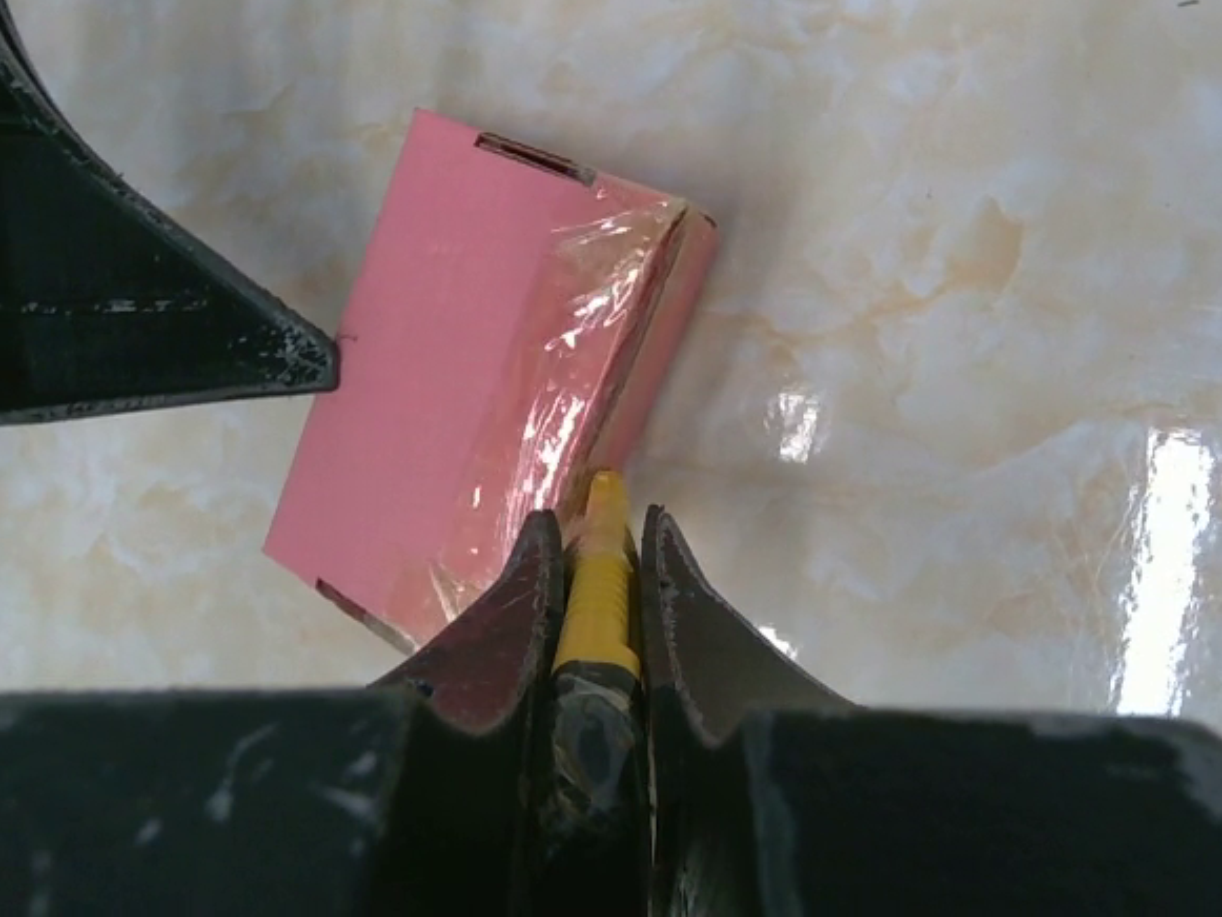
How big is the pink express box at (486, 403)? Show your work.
Real span ~ 12.3 cm
Edges: (404, 640), (571, 163)
Span in pixels = sqrt((571 - 404)**2 + (640 - 163)**2) = 505 px
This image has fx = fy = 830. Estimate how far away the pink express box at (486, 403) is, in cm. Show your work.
Depth = focal length * real span / span in pixels = 830 * 12.3 / 505 = 20.2 cm
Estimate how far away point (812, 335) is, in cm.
20.2
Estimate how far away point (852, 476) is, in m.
0.20
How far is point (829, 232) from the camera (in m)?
0.20
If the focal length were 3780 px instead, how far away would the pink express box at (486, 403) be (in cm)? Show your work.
Depth = focal length * real span / span in pixels = 3780 * 12.3 / 505 = 92.1 cm
